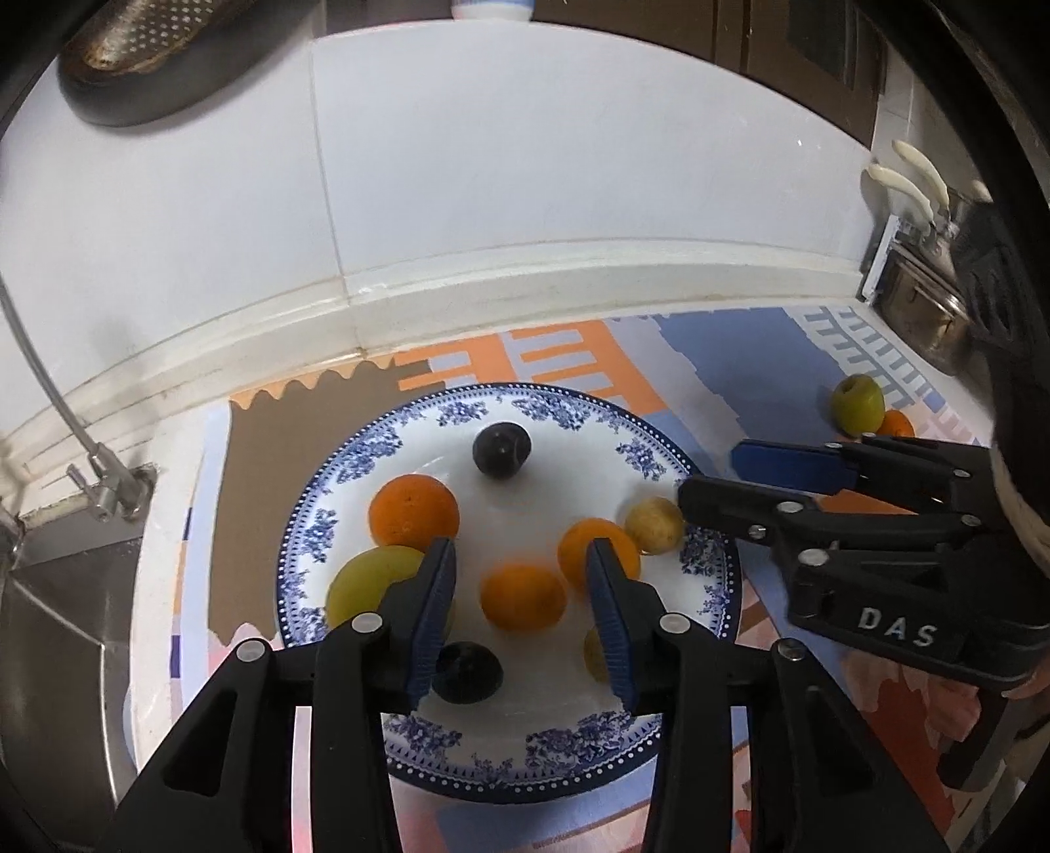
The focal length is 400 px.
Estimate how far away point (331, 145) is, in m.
0.183
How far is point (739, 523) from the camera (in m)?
0.113
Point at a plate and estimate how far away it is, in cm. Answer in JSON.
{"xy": [552, 733], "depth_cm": 12.3}
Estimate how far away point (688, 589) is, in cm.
16.2
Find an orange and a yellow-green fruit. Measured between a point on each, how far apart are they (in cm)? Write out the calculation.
Orange: at (413, 510), depth: about 15.9 cm
Yellow-green fruit: at (359, 588), depth: about 12.2 cm
Difference in the image plane: about 2.4 cm
Depth difference = 15.9 - 12.2 = 3.7 cm
Straight-line distance = sqrt(difference in the image plane^2 + depth difference^2) = sqrt(2.4^2 + 3.7^2) = 4.4 cm
